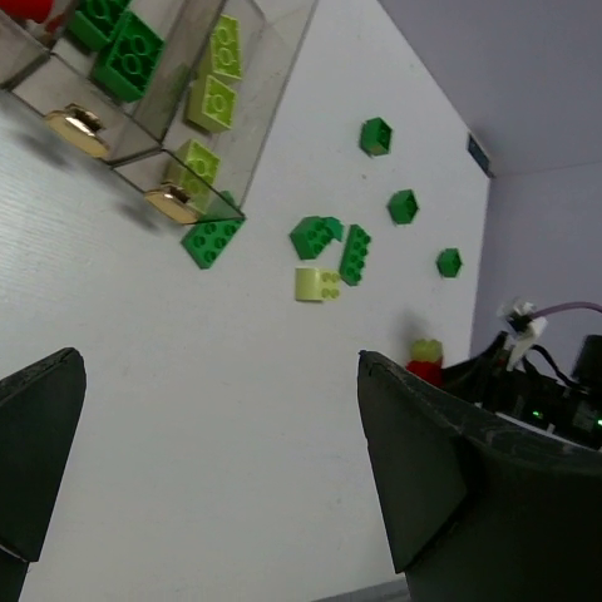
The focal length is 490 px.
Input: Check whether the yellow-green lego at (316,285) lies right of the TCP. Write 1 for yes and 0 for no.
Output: 1
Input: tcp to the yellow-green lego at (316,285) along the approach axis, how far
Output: 246 mm.
